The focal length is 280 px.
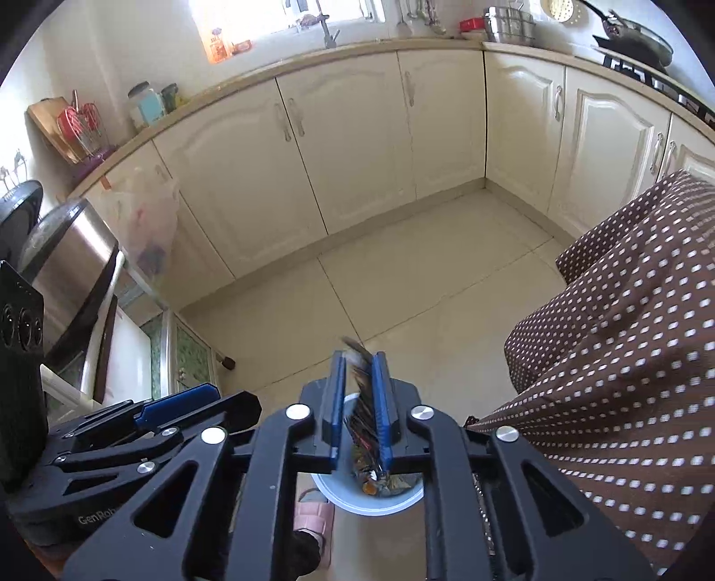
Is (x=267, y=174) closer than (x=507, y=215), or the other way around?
(x=267, y=174)

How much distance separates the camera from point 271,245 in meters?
1.038

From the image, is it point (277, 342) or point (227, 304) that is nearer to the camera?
point (277, 342)

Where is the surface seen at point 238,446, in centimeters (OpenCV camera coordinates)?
(-3.2, 4.2, 6.1)

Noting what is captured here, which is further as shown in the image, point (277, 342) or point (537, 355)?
point (277, 342)

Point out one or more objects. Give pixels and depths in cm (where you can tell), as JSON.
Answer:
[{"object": "bin", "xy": [329, 490], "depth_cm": 39.3}, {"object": "wrapper", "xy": [363, 402]}]

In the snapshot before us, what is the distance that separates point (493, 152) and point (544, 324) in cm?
115.0

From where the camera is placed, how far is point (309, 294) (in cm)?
105.1

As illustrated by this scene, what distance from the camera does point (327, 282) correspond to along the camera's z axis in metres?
1.071

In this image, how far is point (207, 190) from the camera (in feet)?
2.558

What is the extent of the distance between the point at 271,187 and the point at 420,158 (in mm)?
609

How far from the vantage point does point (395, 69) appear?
71.8 cm

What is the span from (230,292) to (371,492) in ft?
3.090

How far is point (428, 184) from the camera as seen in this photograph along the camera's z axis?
1.132m

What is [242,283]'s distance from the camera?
43.19 inches

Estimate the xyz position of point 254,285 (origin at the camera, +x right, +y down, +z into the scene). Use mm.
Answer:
(-438, -25, 1130)

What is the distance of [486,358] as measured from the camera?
2.457 ft

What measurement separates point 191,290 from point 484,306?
3.708ft
